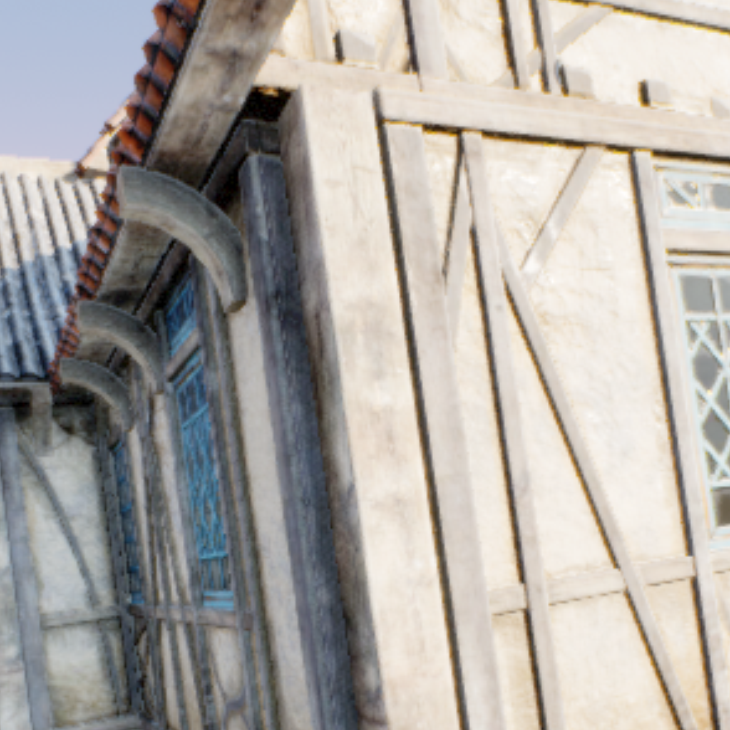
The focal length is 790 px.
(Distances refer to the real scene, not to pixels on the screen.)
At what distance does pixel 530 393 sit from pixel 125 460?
3.85 metres

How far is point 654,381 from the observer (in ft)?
11.8

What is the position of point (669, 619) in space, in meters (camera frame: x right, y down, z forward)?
(1.30, 1.09, 3.29)

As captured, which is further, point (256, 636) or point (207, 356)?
point (207, 356)

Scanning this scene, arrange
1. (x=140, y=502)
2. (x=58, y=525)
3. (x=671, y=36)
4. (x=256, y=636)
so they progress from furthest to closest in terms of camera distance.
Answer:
1. (x=58, y=525)
2. (x=140, y=502)
3. (x=671, y=36)
4. (x=256, y=636)

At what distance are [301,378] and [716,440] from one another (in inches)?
76.3

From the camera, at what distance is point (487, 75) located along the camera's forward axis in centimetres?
371

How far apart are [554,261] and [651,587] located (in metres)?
1.43

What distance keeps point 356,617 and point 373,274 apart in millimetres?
1273

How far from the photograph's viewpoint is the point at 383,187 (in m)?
3.20

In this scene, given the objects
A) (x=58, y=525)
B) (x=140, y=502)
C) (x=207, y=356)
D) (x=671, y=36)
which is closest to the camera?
(x=207, y=356)

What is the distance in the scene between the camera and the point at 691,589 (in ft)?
11.1

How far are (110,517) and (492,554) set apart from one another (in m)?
4.63

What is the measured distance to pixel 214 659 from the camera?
4.26 m

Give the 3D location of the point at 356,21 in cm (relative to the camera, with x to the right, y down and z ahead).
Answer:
(-5, -130, 347)

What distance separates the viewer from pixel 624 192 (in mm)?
3766

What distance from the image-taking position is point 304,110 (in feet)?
10.3

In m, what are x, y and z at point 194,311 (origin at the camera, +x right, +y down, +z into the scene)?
(-0.89, -0.24, 4.23)

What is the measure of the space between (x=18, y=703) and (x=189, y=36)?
215 inches

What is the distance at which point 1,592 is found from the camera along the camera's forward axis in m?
6.21

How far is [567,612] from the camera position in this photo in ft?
10.1

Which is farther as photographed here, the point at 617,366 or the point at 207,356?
the point at 207,356

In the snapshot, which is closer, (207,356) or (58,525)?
(207,356)
